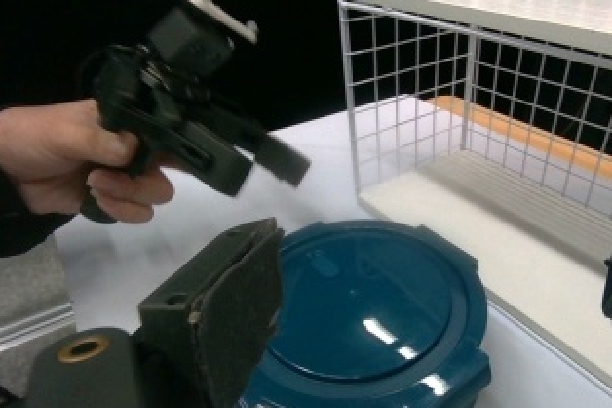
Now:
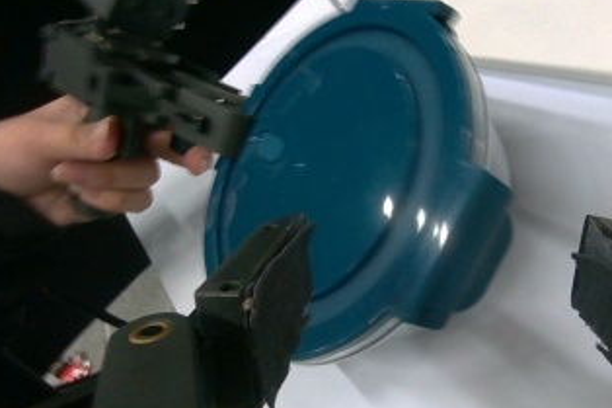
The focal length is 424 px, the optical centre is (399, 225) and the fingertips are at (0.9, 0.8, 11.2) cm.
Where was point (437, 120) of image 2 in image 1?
[462, 318]
